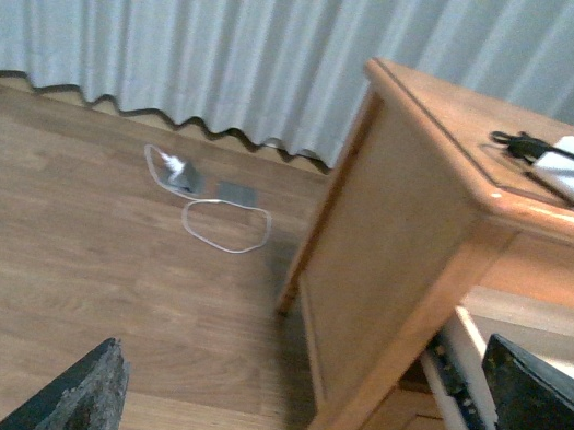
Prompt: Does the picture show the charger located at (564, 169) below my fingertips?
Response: No.

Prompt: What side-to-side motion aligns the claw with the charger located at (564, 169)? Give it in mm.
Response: To line the gripper up with the charger located at (564, 169), it needs to move 229 mm right.

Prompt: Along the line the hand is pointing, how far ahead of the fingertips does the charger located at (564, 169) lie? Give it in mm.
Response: The remaining forward travel before the fingers are even with the charger located at (564, 169) is 250 mm.

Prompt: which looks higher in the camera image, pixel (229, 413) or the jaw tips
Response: The jaw tips are higher in the camera image.

